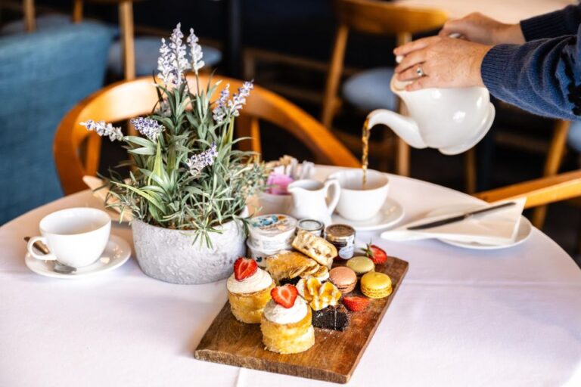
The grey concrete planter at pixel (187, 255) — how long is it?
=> ~15 centimetres.
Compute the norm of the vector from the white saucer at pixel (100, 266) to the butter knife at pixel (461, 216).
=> ~55 centimetres.
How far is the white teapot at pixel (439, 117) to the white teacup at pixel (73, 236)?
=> ~56 centimetres.
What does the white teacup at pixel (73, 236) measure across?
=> ~8 centimetres.
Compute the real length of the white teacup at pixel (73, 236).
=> ~12 centimetres.
